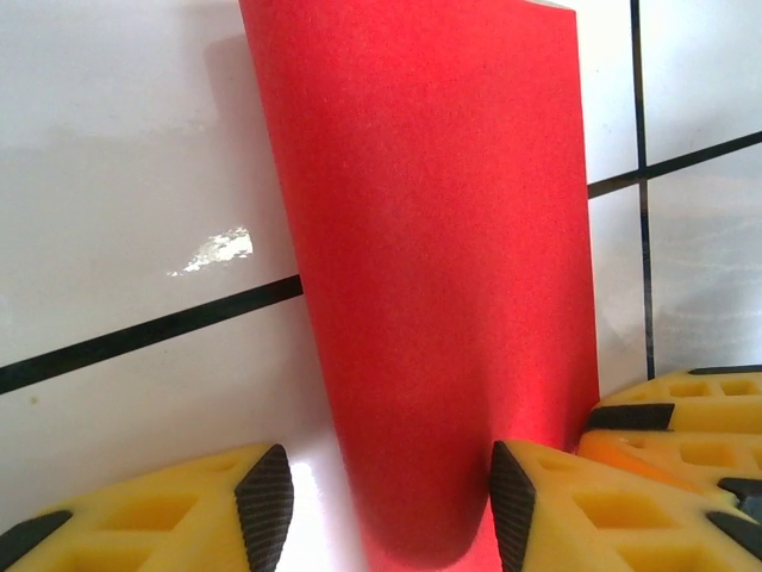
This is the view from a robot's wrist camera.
need the TCP aimed at the red paper sheet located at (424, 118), camera frame up or down? up
Estimate how far the red paper sheet sits to the left or right of the gripper tips. Report lengths in millimeters. Number only. Use signs: + is right. 6
